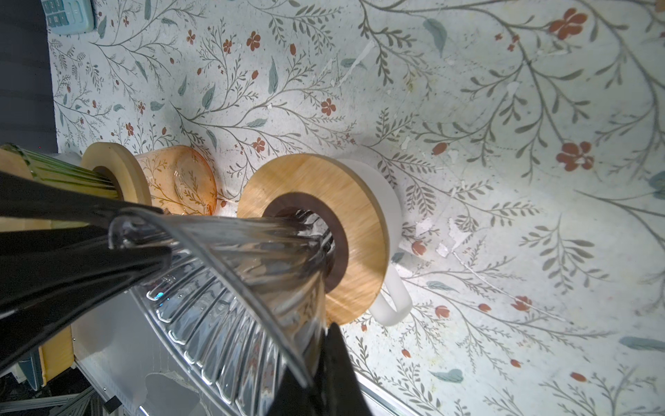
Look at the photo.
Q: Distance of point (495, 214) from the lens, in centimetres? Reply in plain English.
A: Around 17.6 centimetres.
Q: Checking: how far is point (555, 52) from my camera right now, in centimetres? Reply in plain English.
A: 14.7 centimetres.
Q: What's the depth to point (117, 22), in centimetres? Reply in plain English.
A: That's 32.2 centimetres.
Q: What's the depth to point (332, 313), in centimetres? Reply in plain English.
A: I'd say 12.9 centimetres.
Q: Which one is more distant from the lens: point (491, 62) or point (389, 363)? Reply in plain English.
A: The more distant is point (389, 363).
